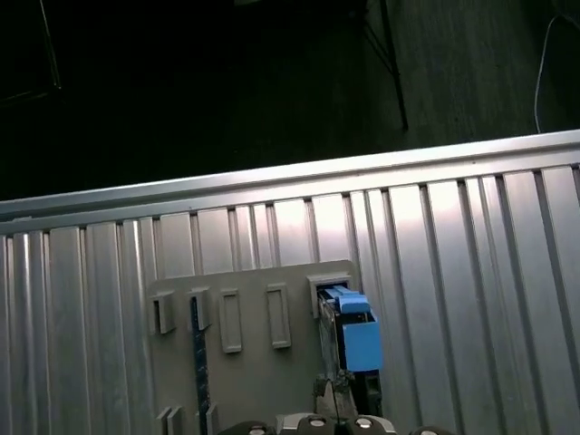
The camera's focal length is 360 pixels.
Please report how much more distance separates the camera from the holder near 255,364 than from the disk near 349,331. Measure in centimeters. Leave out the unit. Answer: 14.5
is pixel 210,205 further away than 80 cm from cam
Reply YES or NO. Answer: NO
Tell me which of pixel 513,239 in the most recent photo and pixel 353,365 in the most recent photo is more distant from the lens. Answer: pixel 513,239 in the most recent photo
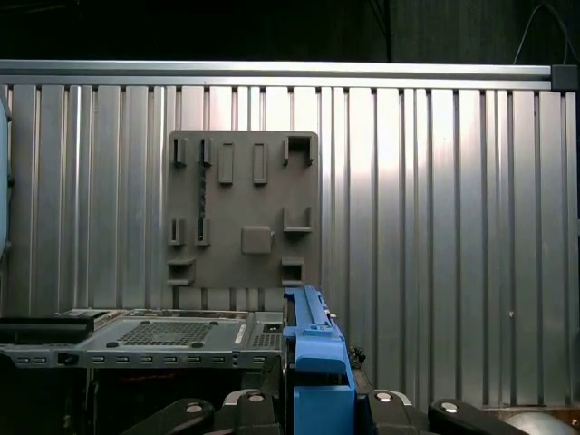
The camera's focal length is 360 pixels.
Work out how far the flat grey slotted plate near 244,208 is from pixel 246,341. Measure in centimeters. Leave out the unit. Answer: 19.4
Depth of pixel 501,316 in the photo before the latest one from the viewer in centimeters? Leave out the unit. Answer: 35.5
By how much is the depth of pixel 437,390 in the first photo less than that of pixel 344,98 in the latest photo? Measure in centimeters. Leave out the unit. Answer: 16.4
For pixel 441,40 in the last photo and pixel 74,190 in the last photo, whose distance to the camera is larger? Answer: pixel 441,40 in the last photo
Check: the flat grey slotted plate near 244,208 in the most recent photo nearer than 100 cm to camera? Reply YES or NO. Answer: YES
